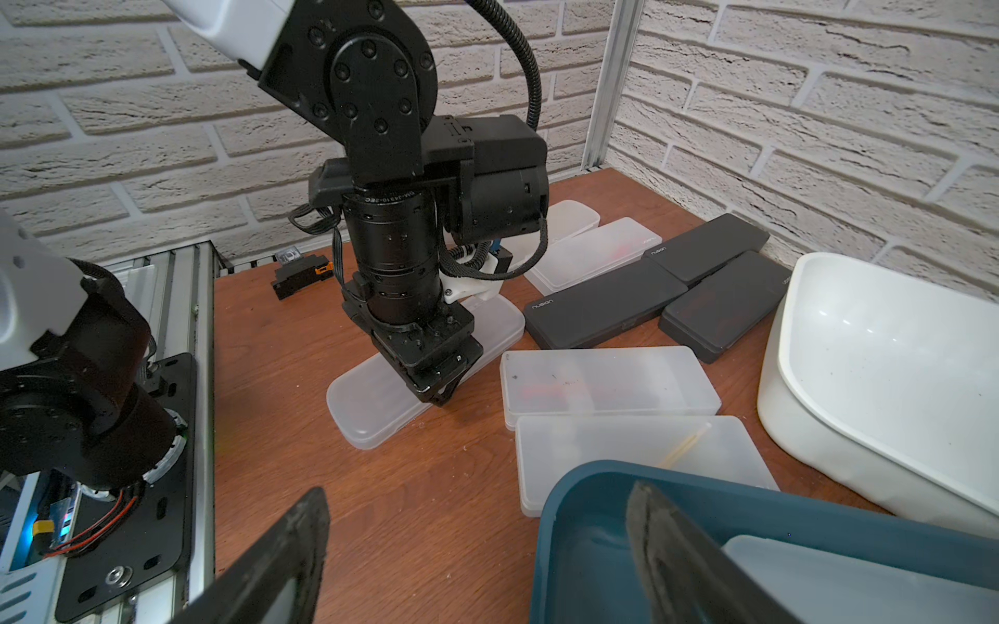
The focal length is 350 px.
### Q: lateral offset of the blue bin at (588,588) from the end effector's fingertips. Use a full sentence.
The TCP must translate sideways to align with the blue bin, by 71 millimeters to the right.

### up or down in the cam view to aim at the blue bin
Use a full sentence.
Going by the hand-eye camera, the hand must shift toward the blue bin down.

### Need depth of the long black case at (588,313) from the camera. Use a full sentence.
Looking through the camera, the long black case at (588,313) is about 392 millimeters away.

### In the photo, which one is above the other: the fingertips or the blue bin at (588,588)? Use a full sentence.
The fingertips appear above the blue bin at (588,588) in the photo.

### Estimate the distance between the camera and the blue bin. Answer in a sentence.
The distance between the camera and the blue bin comes out to 238 millimeters.

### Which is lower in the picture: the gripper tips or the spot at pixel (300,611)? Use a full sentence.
In the picture, the spot at pixel (300,611) appears lower than the gripper tips.

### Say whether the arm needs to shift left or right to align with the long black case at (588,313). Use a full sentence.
The long black case at (588,313) is positioned to the gripper's right.

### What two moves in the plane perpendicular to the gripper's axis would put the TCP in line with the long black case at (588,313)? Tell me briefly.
Shift 115 millimeters to the right and 93 millimeters down.

